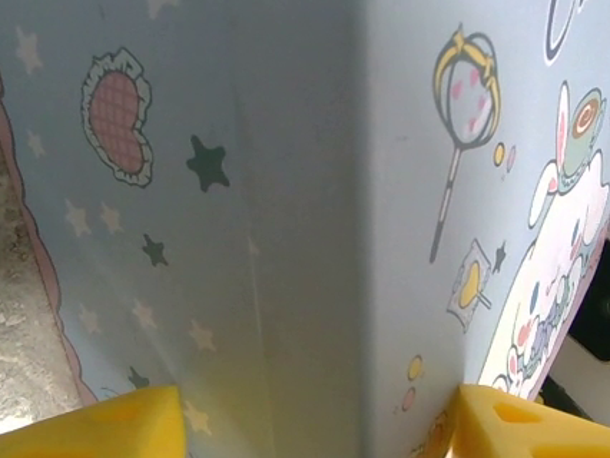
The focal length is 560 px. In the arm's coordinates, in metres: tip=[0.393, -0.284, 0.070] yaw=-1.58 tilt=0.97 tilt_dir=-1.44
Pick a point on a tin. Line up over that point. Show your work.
Tin: at (312, 120)
Where the gripper would land: (312, 418)
Error right in the image ≈ -0.020 m
Error up in the image ≈ 0.054 m
Image right, in the arm's axes = (cos(yaw), sin(yaw)) = (cos(-1.58), sin(-1.58)) = (-0.009, -1.000)
Image up, in the arm's axes = (-sin(yaw), cos(yaw)) = (1.000, -0.009)
Move = error right × image right + error up × image up = -0.020 × (-0.009, -1.000) + 0.054 × (1.000, -0.009) = (0.054, 0.020) m
Target = tip + move = (0.393, -0.284) + (0.054, 0.020) = (0.447, -0.264) m
Distance to move = √(0.054² + 0.020²) = 0.058 m
Lined up before moving (within 0.02 m)? 0.058 ≥ 0.02, so no
